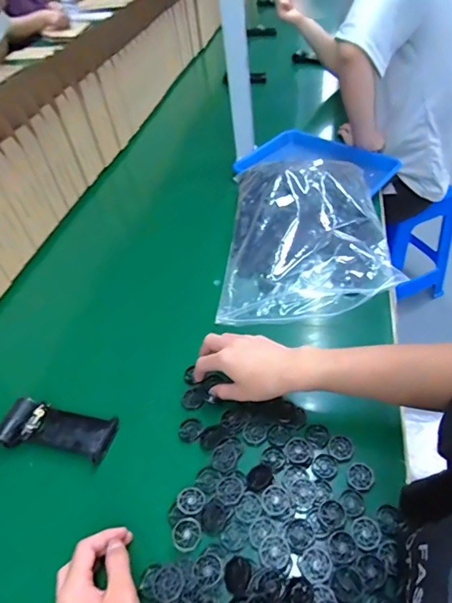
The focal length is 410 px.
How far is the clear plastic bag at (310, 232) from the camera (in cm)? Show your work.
Edges: (223, 277), (406, 277)
Physical size ≈ 34.1 cm
Apparent size = 406 - 223 = 183 px
Depth = focal length × physical size / apparent size = 410 × 34.1 / 183 = 76.4 cm
